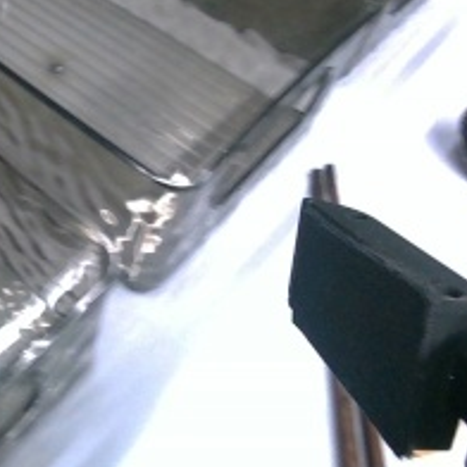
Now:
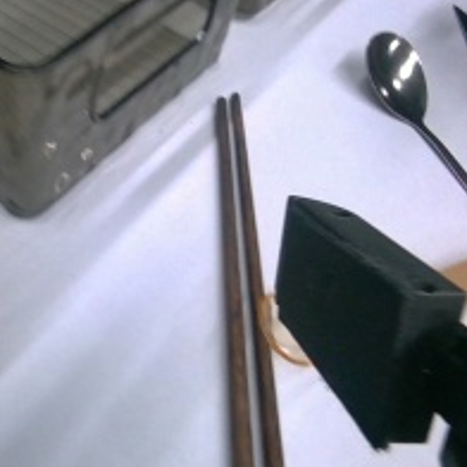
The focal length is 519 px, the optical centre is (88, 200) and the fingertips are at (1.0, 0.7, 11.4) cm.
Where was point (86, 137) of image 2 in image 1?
[205, 220]
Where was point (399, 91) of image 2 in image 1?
out of view
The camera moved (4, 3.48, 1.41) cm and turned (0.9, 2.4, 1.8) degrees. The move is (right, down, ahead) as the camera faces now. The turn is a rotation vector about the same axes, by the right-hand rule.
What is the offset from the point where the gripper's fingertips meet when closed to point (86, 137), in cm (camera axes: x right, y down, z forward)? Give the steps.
Match in image 1: (205, 220)
Lens distortion: small
With the camera's turn undone = (205, 220) rotated by (-0.9, -2.4, -1.8) degrees = (183, 225)
Disparity in x = 183 - 86 = 97 px
Pixels from centre = 183 - 88 = 95 px
Depth = (focal length × move right - pixels from centre × move ahead) / disparity = (519 × 4 - 95 × 1.41) / 97 = (2076 - 133.95) / 97 = 1942.05 / 97 = 20.0 cm
Right of the camera = (x - centre x) × depth / focal length = (86 - 88) × 20.0 / 519 = -0.1 cm
Down from the camera = (y - centre y) × depth / focal length = (137 - 200) × 20.0 / 519 = -2.4 cm
From the fingertips = (right, down, depth) - fingertips = (-0.1, -2.4, 20.0) - (1.0, 0.7, 11.4) = (-1.1, -3.1, 8.6) cm
Is that point where the fingertips would close? no
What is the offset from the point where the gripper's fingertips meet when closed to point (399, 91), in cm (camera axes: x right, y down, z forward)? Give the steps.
Match in image 1: out of view, so can't triangulate
Depth by eye ≈ 25.9 cm
Right of the camera ≈ 15.7 cm
Down from the camera ≈ -5.5 cm
From the fingertips = (right, down, depth) - fingertips = (15.7, -5.5, 25.9) - (1.0, 0.7, 11.4) = (14.7, -6.2, 14.5) cm
Is that point where the fingertips would close? no
